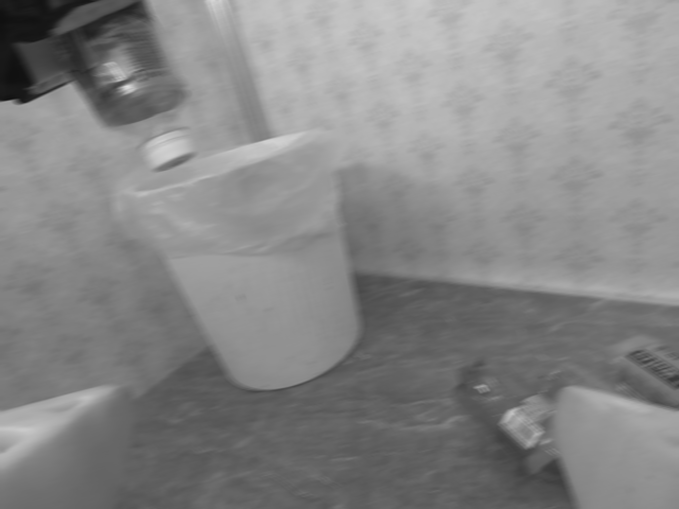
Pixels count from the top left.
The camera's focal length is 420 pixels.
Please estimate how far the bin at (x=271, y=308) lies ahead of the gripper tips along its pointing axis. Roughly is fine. Approx. 0.35 m.
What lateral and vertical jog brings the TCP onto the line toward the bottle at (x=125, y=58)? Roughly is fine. 0.13 m to the left; 0.07 m up.
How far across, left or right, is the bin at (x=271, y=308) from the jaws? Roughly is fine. 0.09 m to the left.
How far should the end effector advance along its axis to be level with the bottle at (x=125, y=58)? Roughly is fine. Approx. 0.21 m.
